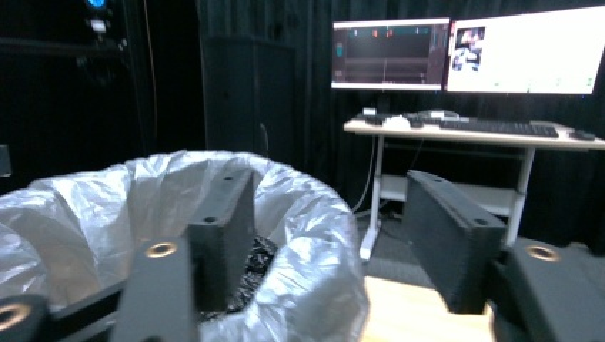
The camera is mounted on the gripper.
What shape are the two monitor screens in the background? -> Rectangular
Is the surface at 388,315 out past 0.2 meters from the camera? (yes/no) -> yes
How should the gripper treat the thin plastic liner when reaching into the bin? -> Move slowly and keep the fingers clear of the plastic so it doesn't snag or tear.
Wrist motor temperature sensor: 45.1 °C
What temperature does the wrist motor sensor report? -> 45.1 °C
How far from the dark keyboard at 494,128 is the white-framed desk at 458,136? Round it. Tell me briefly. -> Looks like 0.2 meters.
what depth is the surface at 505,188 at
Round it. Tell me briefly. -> Somewhere near 1.7 meters.
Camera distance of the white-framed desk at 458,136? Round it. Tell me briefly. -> That's 1.3 meters.
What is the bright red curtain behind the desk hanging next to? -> The curtain isn't red; it's dark, nearly black.
